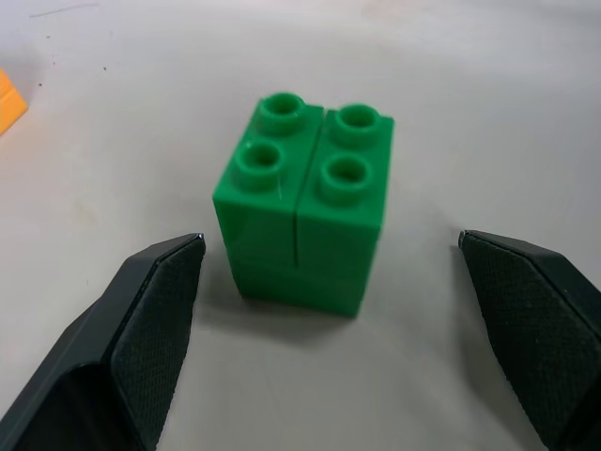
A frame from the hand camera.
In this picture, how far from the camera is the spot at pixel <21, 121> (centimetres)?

14 centimetres.

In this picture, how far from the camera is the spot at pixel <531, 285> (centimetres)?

7 centimetres.

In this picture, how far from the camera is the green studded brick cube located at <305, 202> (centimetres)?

7 centimetres.

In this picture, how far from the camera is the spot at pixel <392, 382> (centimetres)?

8 centimetres.

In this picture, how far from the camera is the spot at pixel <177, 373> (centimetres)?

7 centimetres.

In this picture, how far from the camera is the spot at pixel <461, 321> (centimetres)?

9 centimetres.

